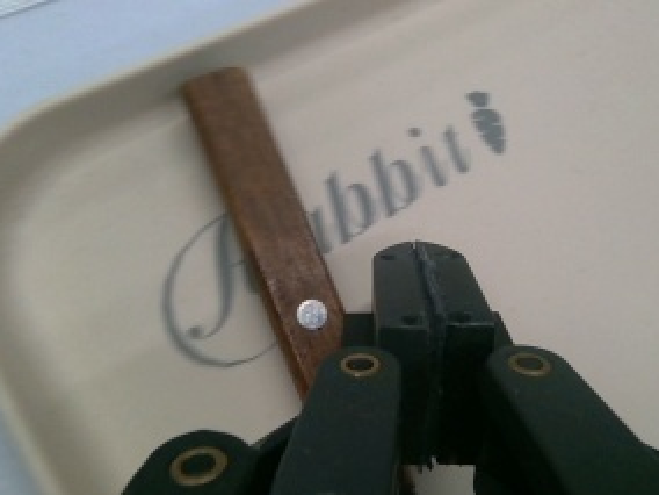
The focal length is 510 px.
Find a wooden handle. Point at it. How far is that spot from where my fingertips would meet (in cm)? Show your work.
Where the fingertips would meet: pixel (407, 288), depth ≈ 11.2 cm
Wooden handle: pixel (284, 261), depth ≈ 10.6 cm
Ahead = object depth − fingertip depth = 10.6 − 11.2 = -0.6 cm
Right of the fingertips ≈ -2.6 cm
Down from the fingertips ≈ -0.6 cm
Distance = √(ahead² + right² + down²) = √((-0.6)² + (-2.6)² + (-0.6)²) = 2.7 cm
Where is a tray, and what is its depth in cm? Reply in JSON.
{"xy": [606, 145], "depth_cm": 14.1}
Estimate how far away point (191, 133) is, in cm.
12.0
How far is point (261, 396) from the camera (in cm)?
10.2
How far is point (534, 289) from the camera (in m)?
0.121
